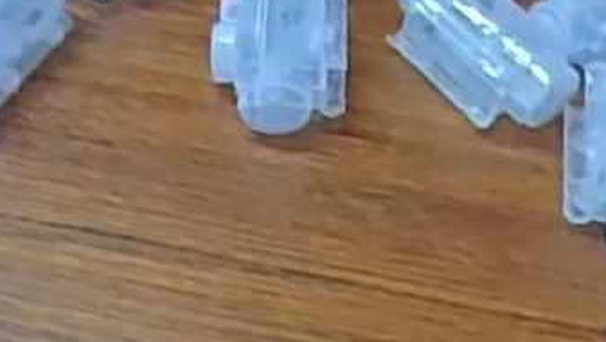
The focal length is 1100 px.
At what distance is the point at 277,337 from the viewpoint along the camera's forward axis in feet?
1.04

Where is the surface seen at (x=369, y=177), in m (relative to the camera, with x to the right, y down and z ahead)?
(0.022, 0.002, 0.363)

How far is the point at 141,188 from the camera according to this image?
35.1cm

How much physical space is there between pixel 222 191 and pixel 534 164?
106mm

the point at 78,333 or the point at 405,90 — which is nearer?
the point at 78,333

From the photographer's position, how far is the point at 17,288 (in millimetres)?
321

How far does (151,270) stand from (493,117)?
0.427 feet

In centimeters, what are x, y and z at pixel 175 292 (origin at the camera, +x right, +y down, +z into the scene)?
(-3.8, 3.6, 32.6)

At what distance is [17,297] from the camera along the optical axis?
0.32 m

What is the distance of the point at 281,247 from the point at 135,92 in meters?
0.08

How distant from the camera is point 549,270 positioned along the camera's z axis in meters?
0.34

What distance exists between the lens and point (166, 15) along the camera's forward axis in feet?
1.33

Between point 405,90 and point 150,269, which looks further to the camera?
point 405,90

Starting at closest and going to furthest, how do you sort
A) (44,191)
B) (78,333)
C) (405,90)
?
(78,333) < (44,191) < (405,90)

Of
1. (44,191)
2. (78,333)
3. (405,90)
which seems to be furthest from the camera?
(405,90)

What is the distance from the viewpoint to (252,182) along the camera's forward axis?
35.7 centimetres

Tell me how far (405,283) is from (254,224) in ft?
0.17

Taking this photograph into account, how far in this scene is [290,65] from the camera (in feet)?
1.17

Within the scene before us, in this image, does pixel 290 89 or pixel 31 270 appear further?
pixel 290 89

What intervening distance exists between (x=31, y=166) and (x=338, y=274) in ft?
0.34

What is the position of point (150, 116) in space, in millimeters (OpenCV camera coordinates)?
(-51, -18, 371)

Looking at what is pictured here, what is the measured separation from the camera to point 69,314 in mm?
317

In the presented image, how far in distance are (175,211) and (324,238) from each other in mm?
48
